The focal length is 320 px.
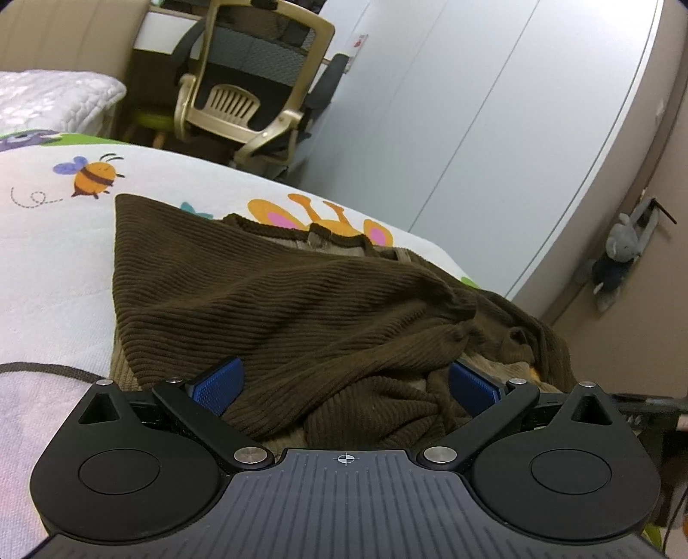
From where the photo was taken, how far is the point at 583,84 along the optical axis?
20.50 inches

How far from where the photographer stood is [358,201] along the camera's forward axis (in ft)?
3.916

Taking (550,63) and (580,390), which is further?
(550,63)

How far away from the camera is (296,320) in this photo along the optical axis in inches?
6.34

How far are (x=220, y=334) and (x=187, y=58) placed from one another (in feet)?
3.945

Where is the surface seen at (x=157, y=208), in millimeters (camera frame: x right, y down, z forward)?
(-112, -46, 165)

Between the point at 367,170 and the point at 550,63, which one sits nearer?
the point at 550,63

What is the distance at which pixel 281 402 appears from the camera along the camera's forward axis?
137 millimetres

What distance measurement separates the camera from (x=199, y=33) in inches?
31.25

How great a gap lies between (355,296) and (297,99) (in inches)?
38.11

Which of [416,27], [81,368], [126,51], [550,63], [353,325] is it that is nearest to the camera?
[81,368]

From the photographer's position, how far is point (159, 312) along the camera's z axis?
0.126 m

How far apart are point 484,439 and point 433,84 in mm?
1122

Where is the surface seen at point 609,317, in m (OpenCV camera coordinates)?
(0.952, 0.119, 0.869)

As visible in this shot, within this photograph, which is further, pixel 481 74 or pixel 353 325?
pixel 481 74

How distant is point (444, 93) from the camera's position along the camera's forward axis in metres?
0.869

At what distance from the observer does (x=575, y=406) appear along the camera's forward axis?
6.8 cm

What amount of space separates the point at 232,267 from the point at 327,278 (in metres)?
0.055

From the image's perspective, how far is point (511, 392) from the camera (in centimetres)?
8.4

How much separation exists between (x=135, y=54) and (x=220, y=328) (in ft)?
4.277

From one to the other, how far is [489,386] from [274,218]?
250 mm

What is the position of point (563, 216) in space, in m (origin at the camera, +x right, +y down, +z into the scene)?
(0.514, -0.160, 0.621)

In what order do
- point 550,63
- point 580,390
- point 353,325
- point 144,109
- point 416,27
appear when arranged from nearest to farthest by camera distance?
point 580,390, point 353,325, point 550,63, point 416,27, point 144,109
